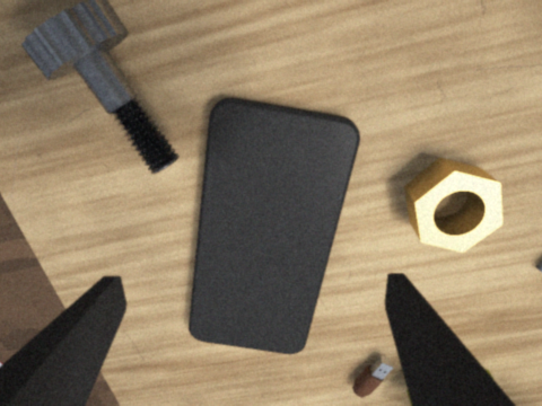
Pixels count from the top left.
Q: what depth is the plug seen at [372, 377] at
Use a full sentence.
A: As far as I can tell, the plug seen at [372, 377] is 25.1 cm from the camera.
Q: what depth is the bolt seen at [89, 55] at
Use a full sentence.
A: As far as I can tell, the bolt seen at [89, 55] is 16.1 cm from the camera.
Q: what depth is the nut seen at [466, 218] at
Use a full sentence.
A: As far as I can tell, the nut seen at [466, 218] is 20.3 cm from the camera.
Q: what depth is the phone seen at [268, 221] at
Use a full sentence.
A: As far as I can tell, the phone seen at [268, 221] is 21.0 cm from the camera.
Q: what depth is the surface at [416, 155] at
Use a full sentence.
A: As far as I can tell, the surface at [416, 155] is 20.1 cm from the camera.
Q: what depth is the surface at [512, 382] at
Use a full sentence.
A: As far as I can tell, the surface at [512, 382] is 26.4 cm from the camera.
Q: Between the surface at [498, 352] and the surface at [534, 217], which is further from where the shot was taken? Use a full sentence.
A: Of the surface at [534, 217] and the surface at [498, 352], the more distant from the viewpoint is the surface at [498, 352].
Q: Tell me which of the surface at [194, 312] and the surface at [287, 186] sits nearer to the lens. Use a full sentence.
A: Between the surface at [194, 312] and the surface at [287, 186], the one that comes first in depth is the surface at [287, 186].
